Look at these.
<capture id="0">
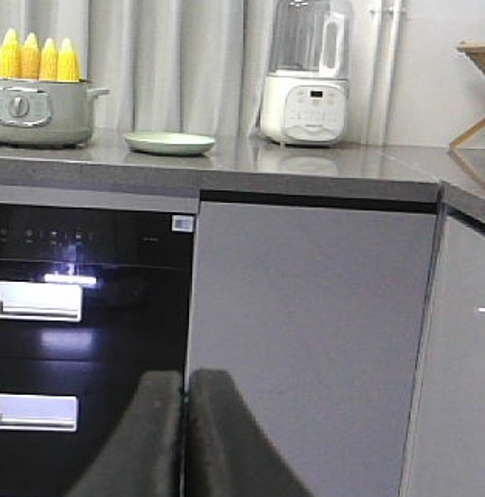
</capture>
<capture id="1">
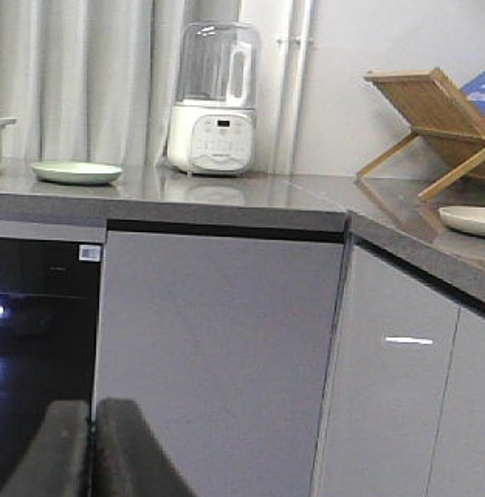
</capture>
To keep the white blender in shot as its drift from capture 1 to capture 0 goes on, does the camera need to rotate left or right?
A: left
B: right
B: right
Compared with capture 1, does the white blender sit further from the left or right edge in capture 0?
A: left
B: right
A: left
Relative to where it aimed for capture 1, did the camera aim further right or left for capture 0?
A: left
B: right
A: left
